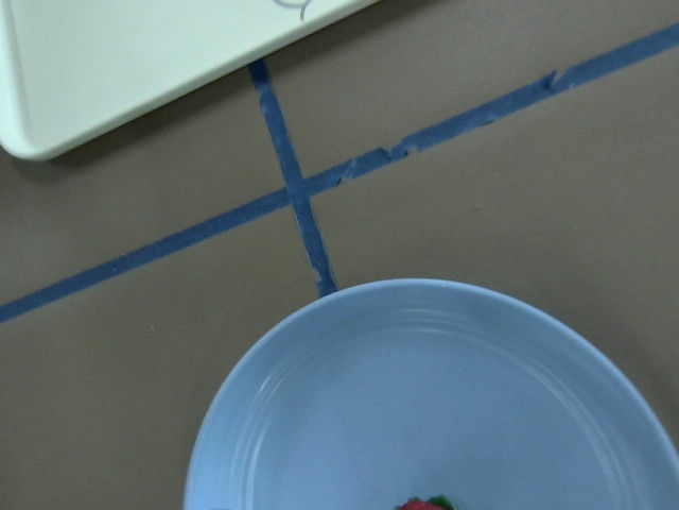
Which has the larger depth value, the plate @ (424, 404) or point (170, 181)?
Point (170, 181).
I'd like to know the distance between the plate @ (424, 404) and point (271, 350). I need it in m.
Close to 0.072 meters.
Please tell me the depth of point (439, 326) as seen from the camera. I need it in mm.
214 millimeters from the camera.
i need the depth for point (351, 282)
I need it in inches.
Maybe 9.3 inches.
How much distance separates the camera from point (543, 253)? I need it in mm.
Roughly 215 millimeters.
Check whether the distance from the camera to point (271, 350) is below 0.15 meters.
No.
